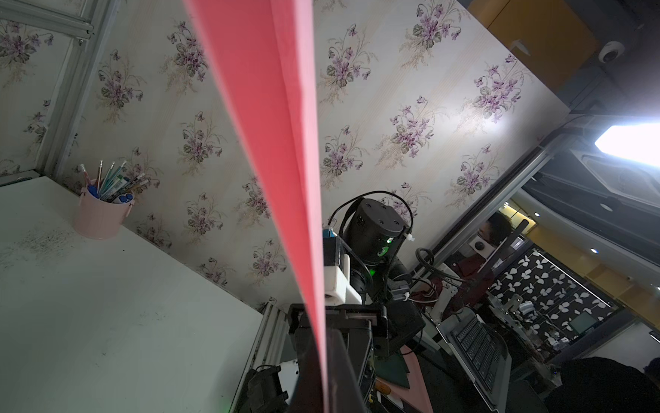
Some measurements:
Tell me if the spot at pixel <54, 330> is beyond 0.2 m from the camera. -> yes
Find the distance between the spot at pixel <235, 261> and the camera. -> 0.811 m
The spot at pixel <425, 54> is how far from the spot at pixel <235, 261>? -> 0.763 m
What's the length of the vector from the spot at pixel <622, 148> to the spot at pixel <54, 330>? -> 1.089 m
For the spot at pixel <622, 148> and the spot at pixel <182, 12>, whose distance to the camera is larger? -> the spot at pixel <182, 12>
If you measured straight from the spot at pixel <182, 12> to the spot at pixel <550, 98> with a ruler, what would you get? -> 0.903 m
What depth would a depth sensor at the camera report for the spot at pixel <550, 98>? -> 0.602 m
